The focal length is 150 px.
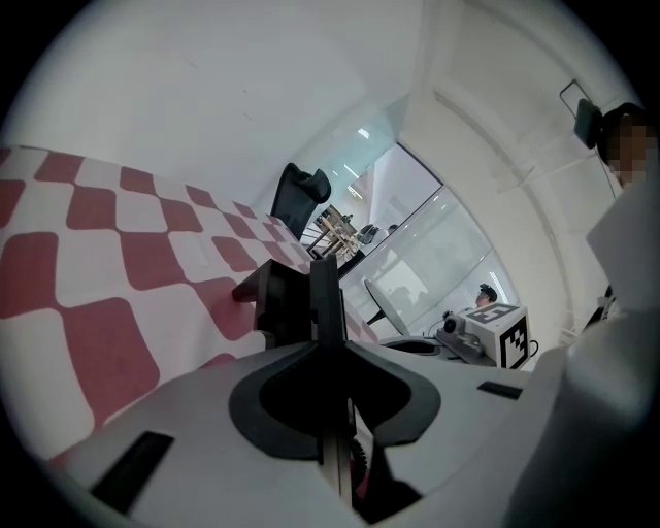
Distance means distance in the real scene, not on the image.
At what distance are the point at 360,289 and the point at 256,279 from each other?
2.08m

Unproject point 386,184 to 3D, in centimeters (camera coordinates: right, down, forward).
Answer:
(84.1, -122.4, 211.6)

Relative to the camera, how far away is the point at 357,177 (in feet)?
6.53

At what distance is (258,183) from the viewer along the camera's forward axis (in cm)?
101.4

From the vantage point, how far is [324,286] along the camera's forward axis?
4.46 inches

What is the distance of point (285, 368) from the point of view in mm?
66

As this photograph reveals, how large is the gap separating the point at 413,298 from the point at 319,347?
2.28 m

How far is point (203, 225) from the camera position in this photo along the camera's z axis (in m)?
0.22

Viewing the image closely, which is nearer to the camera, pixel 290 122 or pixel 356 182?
pixel 290 122

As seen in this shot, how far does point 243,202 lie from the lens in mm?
1063

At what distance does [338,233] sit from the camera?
9.307ft

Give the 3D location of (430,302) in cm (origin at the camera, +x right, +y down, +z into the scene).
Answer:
(142.8, 53.7, 196.5)

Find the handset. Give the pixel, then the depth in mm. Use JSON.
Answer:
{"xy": [318, 299], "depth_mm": 110}

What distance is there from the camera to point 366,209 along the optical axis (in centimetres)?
244.2

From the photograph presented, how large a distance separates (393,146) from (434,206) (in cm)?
104.7

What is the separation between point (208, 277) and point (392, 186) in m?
2.49

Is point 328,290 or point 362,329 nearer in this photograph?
point 328,290

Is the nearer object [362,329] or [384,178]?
[362,329]
